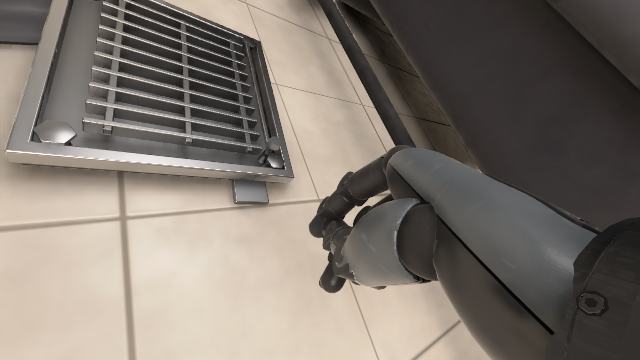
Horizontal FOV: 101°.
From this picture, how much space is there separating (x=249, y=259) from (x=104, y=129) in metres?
0.254

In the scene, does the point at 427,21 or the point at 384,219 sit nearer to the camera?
the point at 384,219

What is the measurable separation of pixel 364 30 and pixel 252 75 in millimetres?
944

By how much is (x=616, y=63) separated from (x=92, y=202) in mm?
787

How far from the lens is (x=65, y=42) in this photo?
15.59 inches

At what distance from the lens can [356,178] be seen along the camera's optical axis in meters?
0.159

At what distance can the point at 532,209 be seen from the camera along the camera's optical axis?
65 mm

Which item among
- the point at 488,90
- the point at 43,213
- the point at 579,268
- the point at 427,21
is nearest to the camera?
the point at 579,268

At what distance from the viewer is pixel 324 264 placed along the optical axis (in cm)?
46.8

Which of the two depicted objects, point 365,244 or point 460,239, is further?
point 365,244

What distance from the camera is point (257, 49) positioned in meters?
0.626

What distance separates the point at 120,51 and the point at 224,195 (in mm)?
269

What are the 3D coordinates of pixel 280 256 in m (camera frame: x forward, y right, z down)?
(0.428, -0.063, 0.123)

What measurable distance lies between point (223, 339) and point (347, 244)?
30.1 cm

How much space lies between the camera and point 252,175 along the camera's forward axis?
1.434ft

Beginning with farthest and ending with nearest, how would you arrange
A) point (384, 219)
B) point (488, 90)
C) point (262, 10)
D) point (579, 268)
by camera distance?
point (262, 10)
point (488, 90)
point (384, 219)
point (579, 268)

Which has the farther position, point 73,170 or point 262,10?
point 262,10

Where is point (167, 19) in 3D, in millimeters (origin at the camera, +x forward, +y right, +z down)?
(505, -289, -304)

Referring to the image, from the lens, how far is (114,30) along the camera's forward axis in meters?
0.417

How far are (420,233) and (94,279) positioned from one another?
0.359 meters

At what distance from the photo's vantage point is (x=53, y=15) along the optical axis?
0.378 meters

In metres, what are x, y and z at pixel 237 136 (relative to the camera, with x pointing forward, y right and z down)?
(0.469, -0.145, -0.076)

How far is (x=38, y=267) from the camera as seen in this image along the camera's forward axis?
0.271 meters
